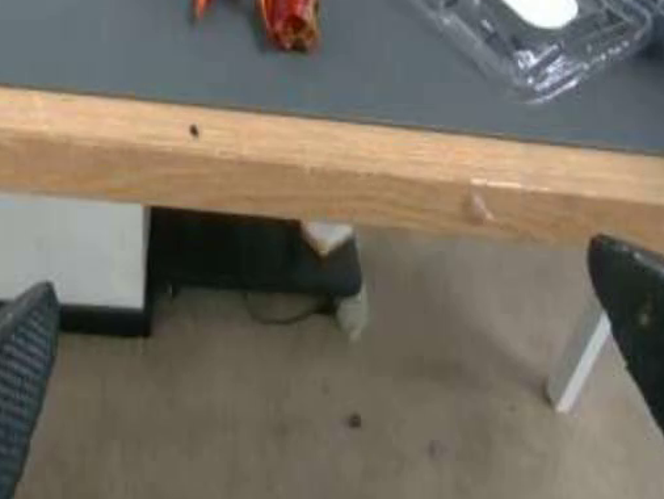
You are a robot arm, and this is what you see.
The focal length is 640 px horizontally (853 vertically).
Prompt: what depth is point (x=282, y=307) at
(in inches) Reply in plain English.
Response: The camera sees point (x=282, y=307) at a depth of 52 inches.

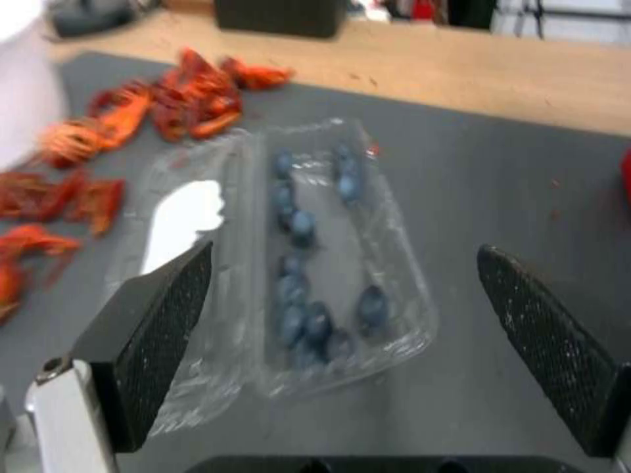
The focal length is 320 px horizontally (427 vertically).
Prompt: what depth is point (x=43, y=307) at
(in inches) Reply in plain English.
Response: The camera sees point (x=43, y=307) at a depth of 9 inches.

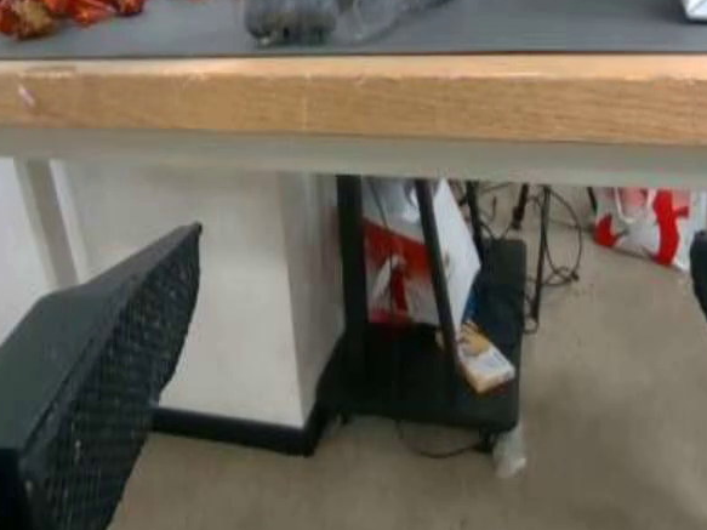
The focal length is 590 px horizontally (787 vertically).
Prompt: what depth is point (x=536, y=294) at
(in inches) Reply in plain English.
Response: The camera sees point (x=536, y=294) at a depth of 64 inches.

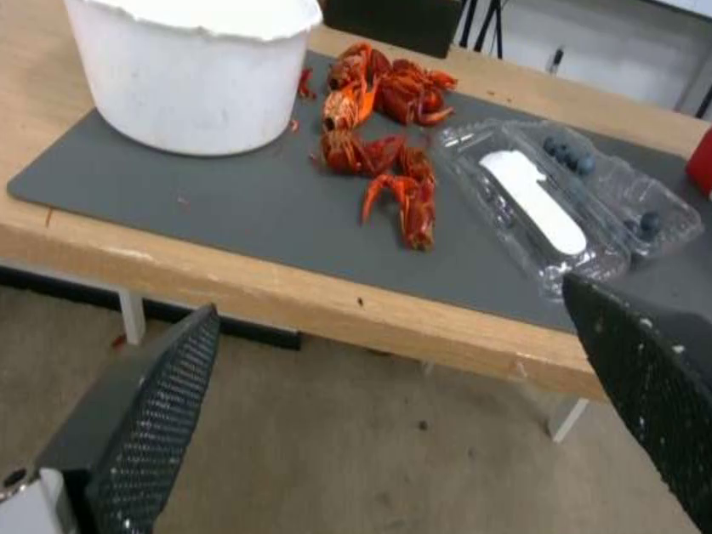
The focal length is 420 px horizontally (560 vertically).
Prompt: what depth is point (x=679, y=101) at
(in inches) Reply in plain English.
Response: The camera sees point (x=679, y=101) at a depth of 121 inches.

